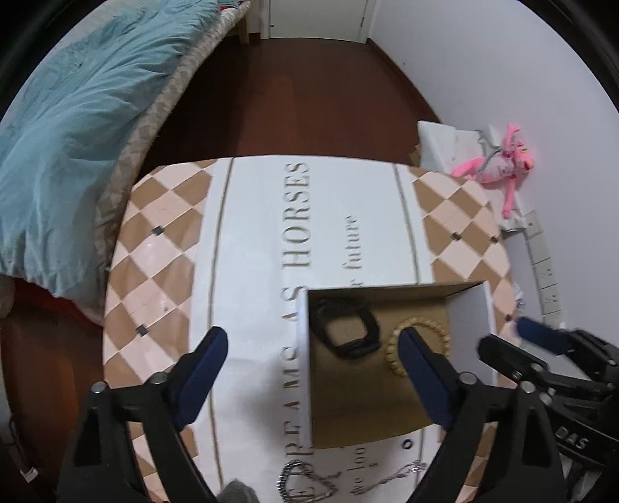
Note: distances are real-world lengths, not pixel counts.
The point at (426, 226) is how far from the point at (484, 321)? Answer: About 14.4 cm.
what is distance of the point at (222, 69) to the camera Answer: 109.3 cm, roughly.
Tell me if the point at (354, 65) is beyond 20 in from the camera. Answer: Yes
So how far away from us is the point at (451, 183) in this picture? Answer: The camera is 31.0 cm from the point at (451, 183).
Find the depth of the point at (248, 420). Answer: 19.1 cm.
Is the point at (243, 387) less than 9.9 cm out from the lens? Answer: No
